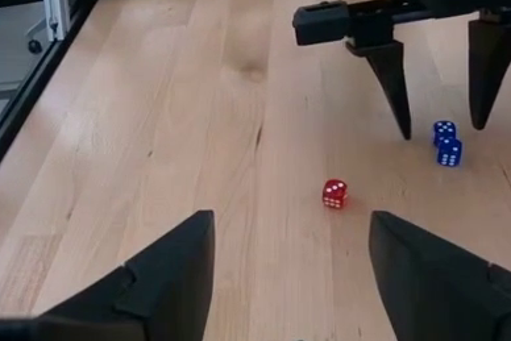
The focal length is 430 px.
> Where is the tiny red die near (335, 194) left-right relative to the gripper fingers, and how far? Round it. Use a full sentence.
The left-right offset of the tiny red die near (335, 194) with respect to the end effector is 4 centimetres to the right.
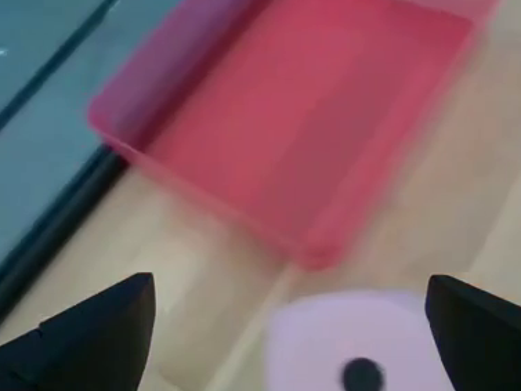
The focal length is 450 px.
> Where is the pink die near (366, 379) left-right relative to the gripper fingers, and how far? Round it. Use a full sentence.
The left-right offset of the pink die near (366, 379) with respect to the end effector is 4 centimetres to the right.
